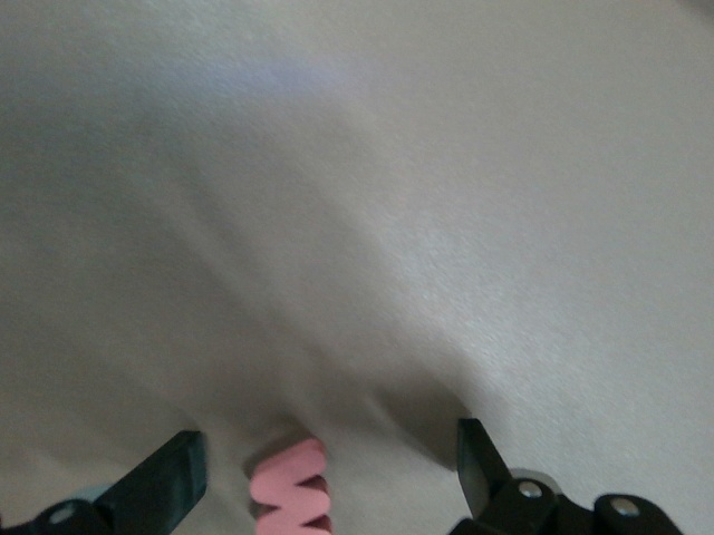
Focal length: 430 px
From this vantage point, how far off is the point at x=634, y=173? [inches]
Answer:
Roughly 5.5 inches.
What depth would a depth sensor at the camera report for the point at x=456, y=54? [inches]
Answer:
Roughly 5.2 inches.
For this image, determine the depth of the point at x=66, y=303. [inches]
Answer:
Roughly 5.1 inches.
